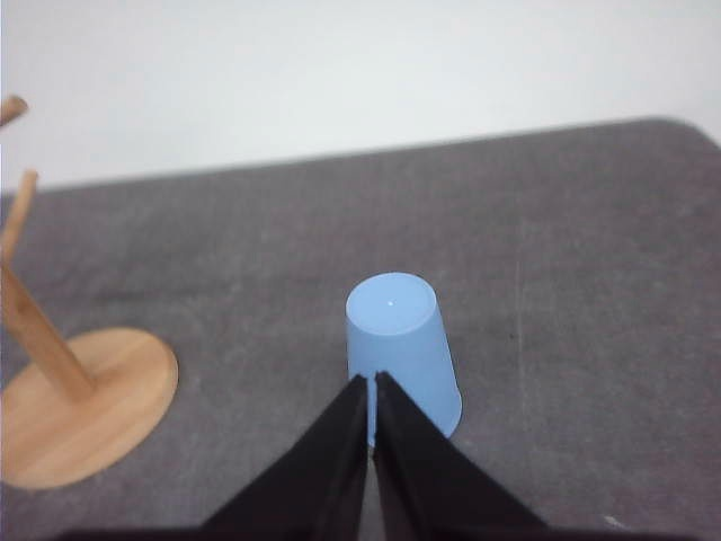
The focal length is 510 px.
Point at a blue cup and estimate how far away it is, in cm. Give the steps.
Position in the image: (394, 324)
Edge pixels: (348, 371), (448, 347)
Size in the image = sqrt((448 - 348)**2 + (371 - 347)**2) = 103 px
True size ~ 6.7 cm
Depth = focal length * true size / size in the image = 510 * 6.7 / 103 = 33.2 cm
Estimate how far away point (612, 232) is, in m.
0.513
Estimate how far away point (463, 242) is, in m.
0.530
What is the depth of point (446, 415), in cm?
35.1
